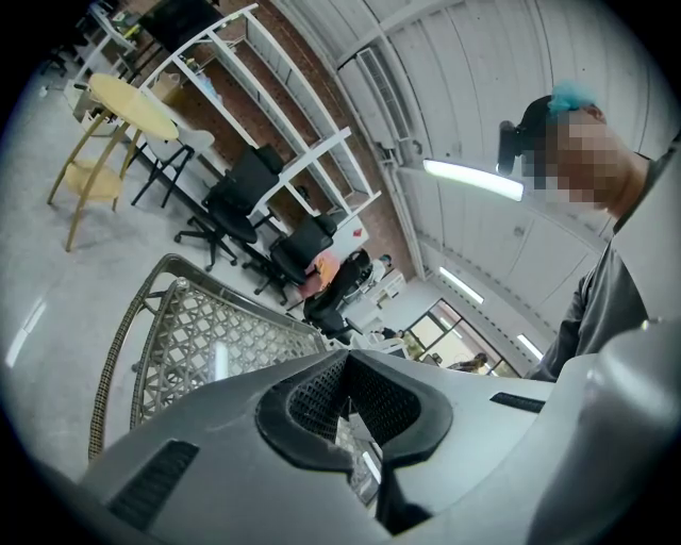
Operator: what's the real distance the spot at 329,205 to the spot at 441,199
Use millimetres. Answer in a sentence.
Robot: The distance from the spot at 329,205 to the spot at 441,199 is 2036 millimetres.
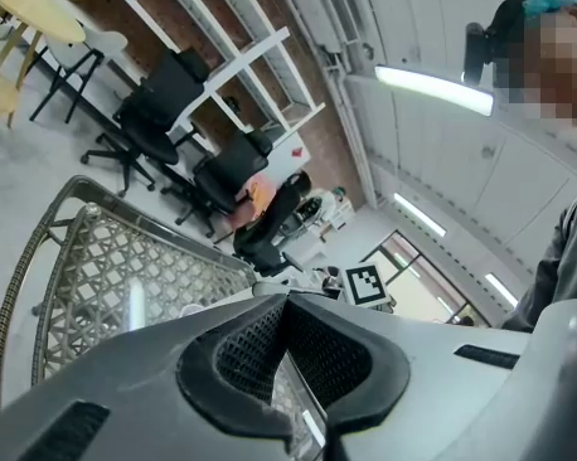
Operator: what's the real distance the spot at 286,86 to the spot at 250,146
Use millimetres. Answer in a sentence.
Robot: The distance from the spot at 286,86 to the spot at 250,146 is 1204 millimetres.
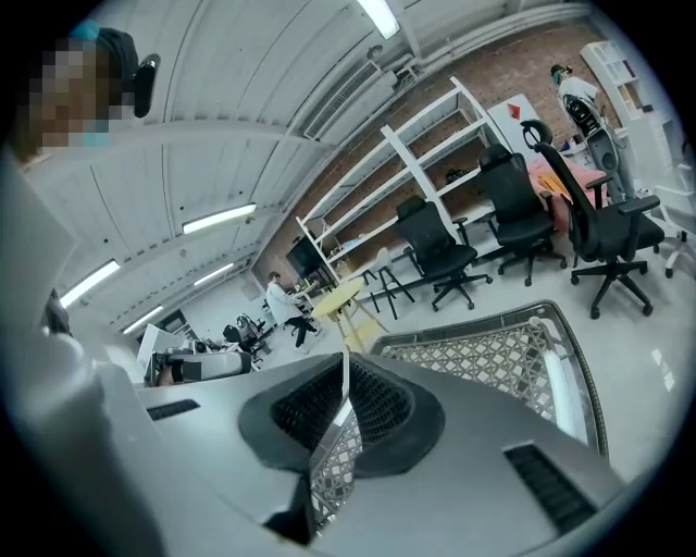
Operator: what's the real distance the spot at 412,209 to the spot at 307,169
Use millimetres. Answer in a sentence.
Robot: The distance from the spot at 412,209 to the spot at 307,169 is 2599 millimetres.
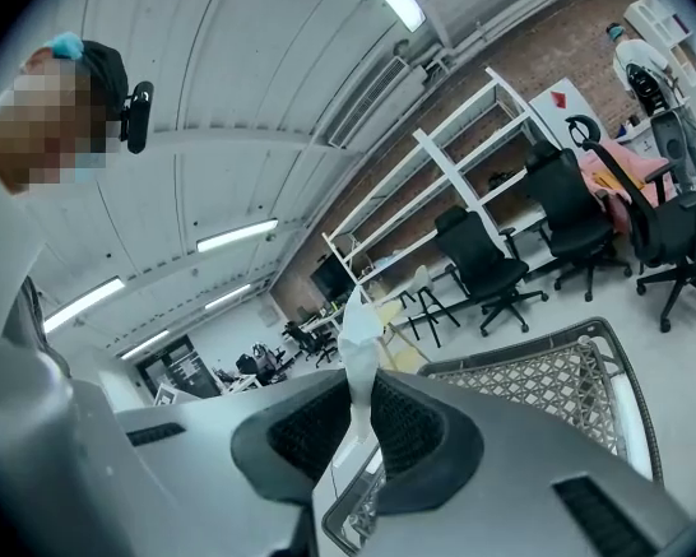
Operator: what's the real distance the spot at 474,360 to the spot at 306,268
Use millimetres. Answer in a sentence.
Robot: The distance from the spot at 474,360 to the spot at 306,268 is 4749 millimetres.
